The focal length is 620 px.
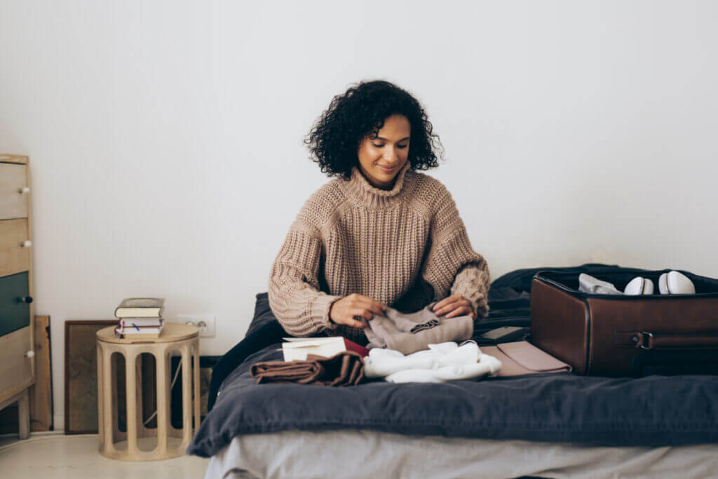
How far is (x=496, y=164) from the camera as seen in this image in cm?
242

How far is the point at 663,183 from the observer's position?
98.6 inches

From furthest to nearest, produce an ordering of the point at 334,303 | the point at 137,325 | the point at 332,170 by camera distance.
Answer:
the point at 137,325 > the point at 332,170 > the point at 334,303

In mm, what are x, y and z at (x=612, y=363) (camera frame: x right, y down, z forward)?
(488, 239, 1196)

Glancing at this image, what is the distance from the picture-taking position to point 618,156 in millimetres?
2473

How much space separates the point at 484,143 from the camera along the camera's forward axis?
241 centimetres

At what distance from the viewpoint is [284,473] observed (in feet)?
3.24

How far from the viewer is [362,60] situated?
2.33 meters

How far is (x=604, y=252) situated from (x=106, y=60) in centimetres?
203

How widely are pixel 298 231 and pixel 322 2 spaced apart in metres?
1.15

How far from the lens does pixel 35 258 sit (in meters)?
2.23

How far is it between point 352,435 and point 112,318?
1561mm

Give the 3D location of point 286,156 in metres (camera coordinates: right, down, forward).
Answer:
(-0.27, -0.31, 2.32)

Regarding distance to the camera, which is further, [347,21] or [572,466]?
[347,21]

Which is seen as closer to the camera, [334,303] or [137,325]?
[334,303]

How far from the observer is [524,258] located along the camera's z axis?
2.47 metres

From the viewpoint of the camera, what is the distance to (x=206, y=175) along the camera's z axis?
2285 millimetres

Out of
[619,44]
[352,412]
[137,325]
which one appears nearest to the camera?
[352,412]

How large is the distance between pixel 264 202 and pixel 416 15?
0.90 m

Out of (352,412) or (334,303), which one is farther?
(334,303)

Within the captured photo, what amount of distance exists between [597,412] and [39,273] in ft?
6.48

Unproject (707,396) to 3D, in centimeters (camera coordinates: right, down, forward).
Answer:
(59, 27, 105)

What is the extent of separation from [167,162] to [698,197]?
2.09 m
